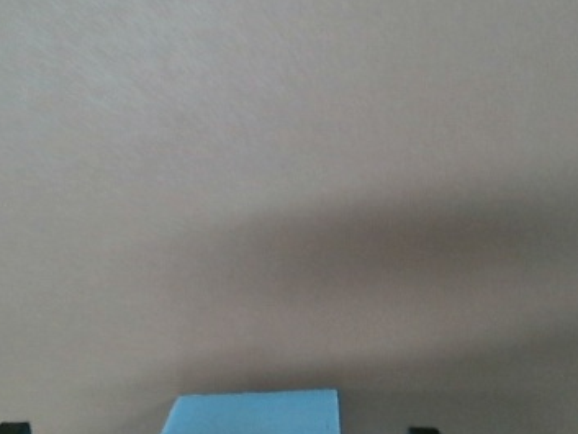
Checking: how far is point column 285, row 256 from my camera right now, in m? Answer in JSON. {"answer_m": 0.23}
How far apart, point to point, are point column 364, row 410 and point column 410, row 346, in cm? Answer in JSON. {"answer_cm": 3}
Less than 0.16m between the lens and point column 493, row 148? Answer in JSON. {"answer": false}
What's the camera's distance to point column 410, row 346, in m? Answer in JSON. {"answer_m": 0.23}
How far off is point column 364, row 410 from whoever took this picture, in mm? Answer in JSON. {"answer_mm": 238}
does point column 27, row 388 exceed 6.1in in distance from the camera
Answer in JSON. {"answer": true}
